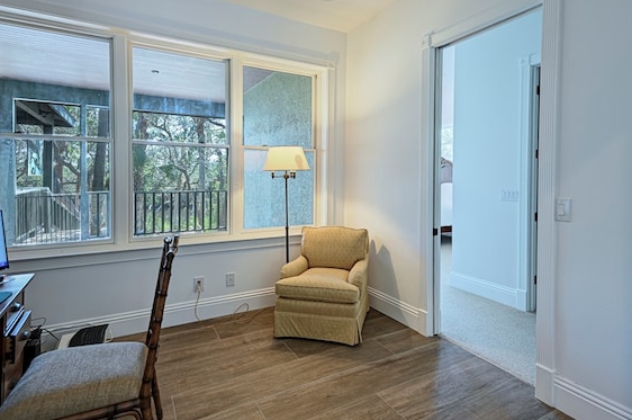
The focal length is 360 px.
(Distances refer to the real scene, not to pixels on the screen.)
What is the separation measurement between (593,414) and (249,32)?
3.75 m

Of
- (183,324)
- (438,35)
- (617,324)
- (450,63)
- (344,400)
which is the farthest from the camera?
(450,63)

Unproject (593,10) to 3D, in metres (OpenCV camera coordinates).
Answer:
(1.43, -1.03, 1.78)

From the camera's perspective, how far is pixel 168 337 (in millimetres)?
2999

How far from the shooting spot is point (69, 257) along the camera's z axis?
2817 millimetres

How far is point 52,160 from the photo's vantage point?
282cm

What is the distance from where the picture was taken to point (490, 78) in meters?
3.78

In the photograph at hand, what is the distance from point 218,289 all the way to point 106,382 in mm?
1930

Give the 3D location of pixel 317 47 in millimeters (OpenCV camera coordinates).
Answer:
(24, -1670, 3679)

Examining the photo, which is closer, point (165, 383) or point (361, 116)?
point (165, 383)

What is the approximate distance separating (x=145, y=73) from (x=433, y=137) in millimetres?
2490

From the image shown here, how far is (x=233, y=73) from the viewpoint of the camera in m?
3.41

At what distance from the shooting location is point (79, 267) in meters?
2.87

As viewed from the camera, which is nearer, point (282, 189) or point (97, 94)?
point (97, 94)

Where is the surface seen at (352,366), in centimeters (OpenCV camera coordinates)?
(26, 108, 248)

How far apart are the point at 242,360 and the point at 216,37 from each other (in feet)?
8.92

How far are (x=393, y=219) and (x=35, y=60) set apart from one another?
3.08 meters

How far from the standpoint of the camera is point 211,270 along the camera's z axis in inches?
133

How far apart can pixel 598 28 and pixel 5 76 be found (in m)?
3.77

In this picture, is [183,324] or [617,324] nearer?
[617,324]

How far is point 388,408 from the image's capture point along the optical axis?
2.01 meters

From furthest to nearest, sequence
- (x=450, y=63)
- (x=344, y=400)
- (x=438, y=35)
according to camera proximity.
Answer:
(x=450, y=63) → (x=438, y=35) → (x=344, y=400)

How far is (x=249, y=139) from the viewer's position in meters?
3.56
